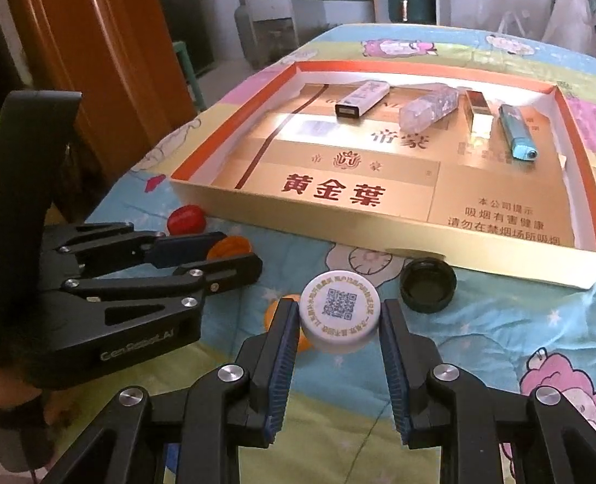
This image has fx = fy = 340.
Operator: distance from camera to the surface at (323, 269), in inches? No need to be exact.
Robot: It's roughly 8 inches from the lens.
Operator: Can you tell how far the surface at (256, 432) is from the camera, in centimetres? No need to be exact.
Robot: Roughly 7 centimetres from the viewpoint.
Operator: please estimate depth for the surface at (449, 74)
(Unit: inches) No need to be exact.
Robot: Maybe 11 inches.
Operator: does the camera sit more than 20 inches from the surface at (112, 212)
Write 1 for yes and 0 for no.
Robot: 0
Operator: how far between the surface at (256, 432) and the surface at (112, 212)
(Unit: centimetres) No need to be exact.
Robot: I get 29 centimetres.
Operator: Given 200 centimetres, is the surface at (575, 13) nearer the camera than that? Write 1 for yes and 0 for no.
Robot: 1
